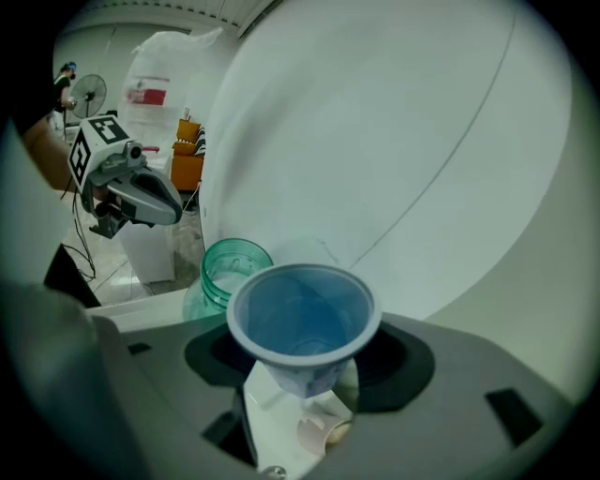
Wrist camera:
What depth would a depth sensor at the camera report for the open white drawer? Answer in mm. I can't answer that: there isn't an open white drawer in the photo.
In terms of distance from the camera, by what margin does the spot at pixel (183, 149) exceed the spot at pixel (392, 244)? Answer in mm. 929 mm farther.
Could you estimate how far the spot at pixel (177, 229) is from the camera? Answer in mm. I'd say 1040 mm.
Let me know the depth of the blue cup. Answer in mm. Looks like 112 mm.
